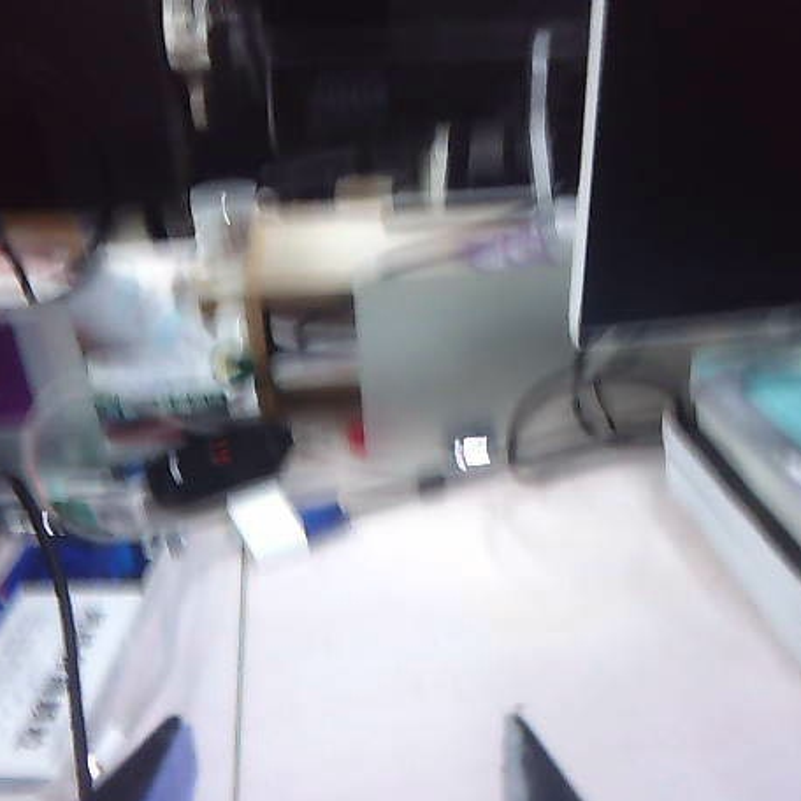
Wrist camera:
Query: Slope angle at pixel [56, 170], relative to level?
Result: 90°.
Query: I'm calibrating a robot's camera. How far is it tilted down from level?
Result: 29°.
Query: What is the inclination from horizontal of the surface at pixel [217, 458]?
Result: 37°.
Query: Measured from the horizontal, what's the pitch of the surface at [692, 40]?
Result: 89°.
